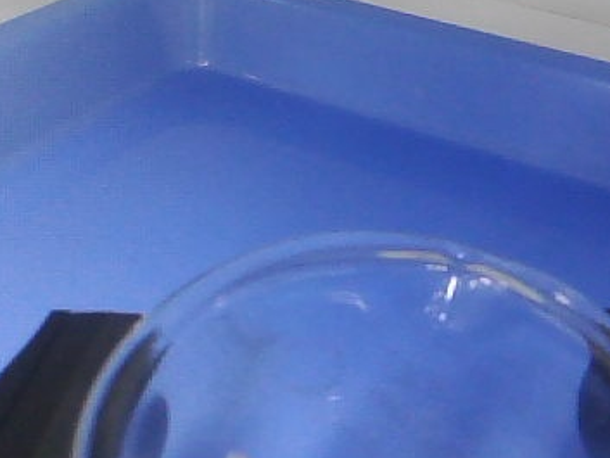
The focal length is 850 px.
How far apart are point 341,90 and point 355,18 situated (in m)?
0.025

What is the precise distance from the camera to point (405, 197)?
0.820 feet

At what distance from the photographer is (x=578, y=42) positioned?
0.357m

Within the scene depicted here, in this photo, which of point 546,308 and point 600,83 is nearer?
point 546,308

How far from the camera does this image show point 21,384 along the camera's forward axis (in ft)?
0.327

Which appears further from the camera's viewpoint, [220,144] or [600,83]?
[220,144]

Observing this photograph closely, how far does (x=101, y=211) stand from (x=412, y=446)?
14.1 centimetres

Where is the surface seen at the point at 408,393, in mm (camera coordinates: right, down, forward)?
(14, 22, 119)

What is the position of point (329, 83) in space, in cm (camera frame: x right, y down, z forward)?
(0.8, -5.0, 29.2)

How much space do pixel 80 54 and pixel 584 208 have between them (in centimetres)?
16.4

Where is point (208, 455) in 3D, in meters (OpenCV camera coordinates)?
(-0.012, 0.029, 0.116)

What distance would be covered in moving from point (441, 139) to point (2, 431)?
8.05 inches

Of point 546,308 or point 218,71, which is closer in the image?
point 546,308

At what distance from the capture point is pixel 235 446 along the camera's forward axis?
12.0 cm

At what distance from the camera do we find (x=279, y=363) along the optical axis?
121 mm

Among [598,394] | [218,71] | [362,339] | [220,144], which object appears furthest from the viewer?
[218,71]

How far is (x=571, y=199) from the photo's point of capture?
0.252 m

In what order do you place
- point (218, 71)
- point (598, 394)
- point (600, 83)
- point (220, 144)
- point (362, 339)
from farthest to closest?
point (218, 71) → point (220, 144) → point (600, 83) → point (362, 339) → point (598, 394)

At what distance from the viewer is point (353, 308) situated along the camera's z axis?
4.77 inches

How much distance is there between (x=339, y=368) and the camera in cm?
12.2

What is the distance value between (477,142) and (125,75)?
0.395 ft

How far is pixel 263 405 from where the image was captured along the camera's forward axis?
0.120 metres

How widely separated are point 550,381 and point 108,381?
5.2 cm
